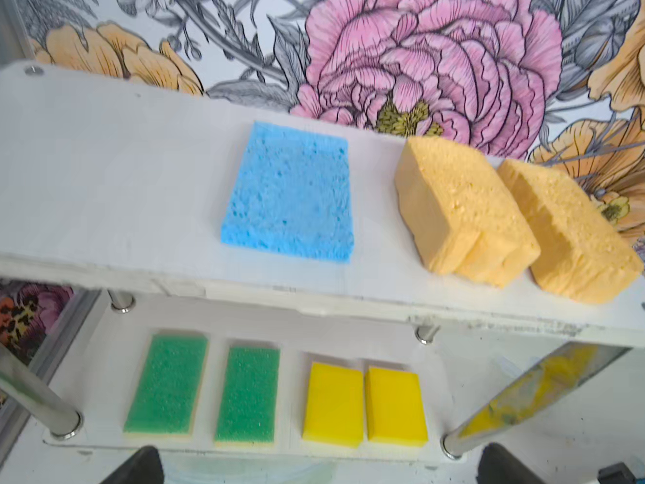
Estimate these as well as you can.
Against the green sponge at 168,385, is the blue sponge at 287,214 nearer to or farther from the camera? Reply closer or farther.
Closer
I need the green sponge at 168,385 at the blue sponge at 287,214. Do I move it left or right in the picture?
Right
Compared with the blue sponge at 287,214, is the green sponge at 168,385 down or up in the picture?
Down
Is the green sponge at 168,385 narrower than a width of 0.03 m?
No
